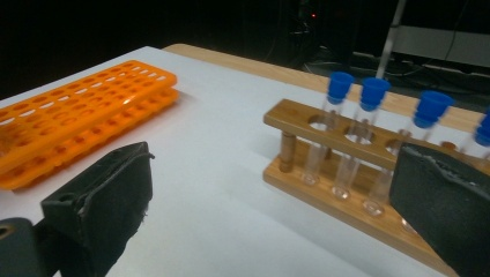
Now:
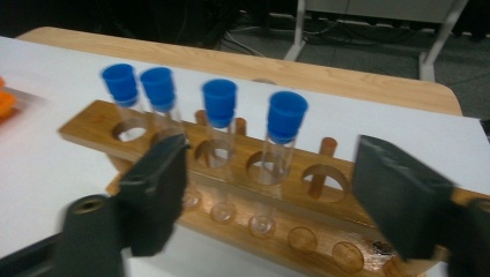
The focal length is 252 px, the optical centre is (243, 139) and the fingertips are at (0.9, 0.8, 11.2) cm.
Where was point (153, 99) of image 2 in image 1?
[367, 100]
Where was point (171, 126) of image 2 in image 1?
[356, 125]
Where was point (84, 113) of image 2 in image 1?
[279, 106]
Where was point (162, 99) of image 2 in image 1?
[374, 101]
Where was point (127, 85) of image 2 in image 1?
[346, 88]
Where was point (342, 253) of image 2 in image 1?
out of view
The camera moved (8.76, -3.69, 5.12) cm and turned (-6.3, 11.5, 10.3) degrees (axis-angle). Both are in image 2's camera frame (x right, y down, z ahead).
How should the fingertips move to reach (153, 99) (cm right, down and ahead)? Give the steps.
Match in image 1: (367, 100)
Lens distortion: small
Without the rotation = (367, 100) rotated by (6.3, -11.5, -10.3) degrees = (301, 59)
Disparity in x = 301 - 153 = 148 px
Pixels from centre = 301 - 243 = 58 px
Depth = (focal length × move right - pixels from centre × move ahead) / disparity = (252 × 8.76 - 58 × 5.12) / 148 = (2207.52 - 296.96) / 148 = 1910.56 / 148 = 12.9 cm
Right of the camera = (x - centre x) × depth / focal length = (153 - 243) × 12.9 / 252 = -4.6 cm
Down from the camera = (y - centre y) × depth / focal length = (99 - 139) × 12.9 / 252 = -2.0 cm
From the fingertips = (right, down, depth) - fingertips = (-4.6, -2.0, 12.9) - (0.9, 0.8, 11.2) = (-5.5, -2.8, 1.7) cm
Would closing now pinch that exact spot? no
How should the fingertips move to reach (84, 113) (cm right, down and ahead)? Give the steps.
Match in image 1: (279, 106)
Lens distortion: small
Without the rotation = (279, 106) rotated by (6.3, -11.5, -10.3) degrees = (220, 76)
Disparity in x = 220 - 84 = 136 px
Pixels from centre = 220 - 243 = -23 px
Depth = (focal length × move right - pixels from centre × move ahead) / disparity = (252 × 8.76 - (-23) × 5.12) / 136 = (2207.52 - (-117.76)) / 136 = 2325.28 / 136 = 17.1 cm
Right of the camera = (x - centre x) × depth / focal length = (84 - 243) × 17.1 / 252 = -10.8 cm
Down from the camera = (y - centre y) × depth / focal length = (113 - 139) × 17.1 / 252 = -1.8 cm
From the fingertips = (right, down, depth) - fingertips = (-10.8, -1.8, 17.1) - (0.9, 0.8, 11.2) = (-11.7, -2.6, 5.9) cm
Would closing now pinch that exact spot? no
